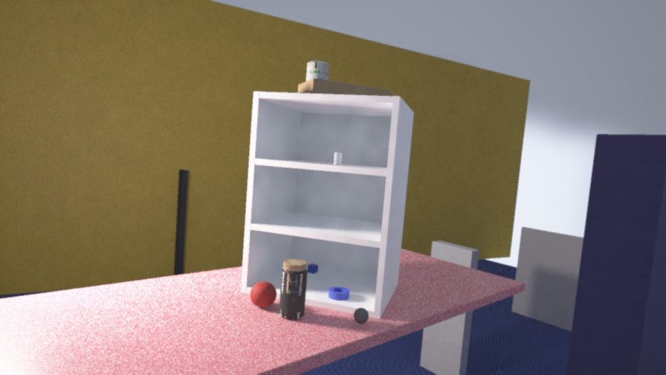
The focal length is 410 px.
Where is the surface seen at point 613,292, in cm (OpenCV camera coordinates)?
(111.5, 41.5, 161.6)

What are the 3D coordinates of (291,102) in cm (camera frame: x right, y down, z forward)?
(-11.3, -23.4, 111.6)

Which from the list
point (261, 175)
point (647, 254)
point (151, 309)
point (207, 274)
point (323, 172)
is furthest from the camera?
point (647, 254)

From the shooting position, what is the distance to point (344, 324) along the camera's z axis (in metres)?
0.960

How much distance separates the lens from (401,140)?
1069 millimetres

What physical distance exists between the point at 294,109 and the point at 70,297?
785mm

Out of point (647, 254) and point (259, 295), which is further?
point (647, 254)

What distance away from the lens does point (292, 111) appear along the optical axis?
1297 millimetres

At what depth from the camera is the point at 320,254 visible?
1.372 m

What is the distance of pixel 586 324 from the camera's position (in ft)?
5.533

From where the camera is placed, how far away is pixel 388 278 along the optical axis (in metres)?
1.084

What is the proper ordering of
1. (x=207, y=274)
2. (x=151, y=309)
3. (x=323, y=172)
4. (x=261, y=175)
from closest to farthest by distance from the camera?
(x=151, y=309)
(x=261, y=175)
(x=207, y=274)
(x=323, y=172)

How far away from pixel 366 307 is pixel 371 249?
1.002 feet

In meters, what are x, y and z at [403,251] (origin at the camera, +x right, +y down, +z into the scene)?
(0.312, 0.283, 1.787)

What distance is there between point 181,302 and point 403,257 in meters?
0.950

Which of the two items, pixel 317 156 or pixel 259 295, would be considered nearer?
pixel 259 295

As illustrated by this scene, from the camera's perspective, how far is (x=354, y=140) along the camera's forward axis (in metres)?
1.318

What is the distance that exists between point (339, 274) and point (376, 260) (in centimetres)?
12.9

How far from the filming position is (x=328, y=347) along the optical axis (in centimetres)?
83.4

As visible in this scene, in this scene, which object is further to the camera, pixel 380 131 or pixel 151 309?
pixel 380 131

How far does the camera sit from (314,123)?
1357 millimetres

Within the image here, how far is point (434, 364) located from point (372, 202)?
1.558 metres

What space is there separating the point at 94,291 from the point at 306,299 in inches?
21.38
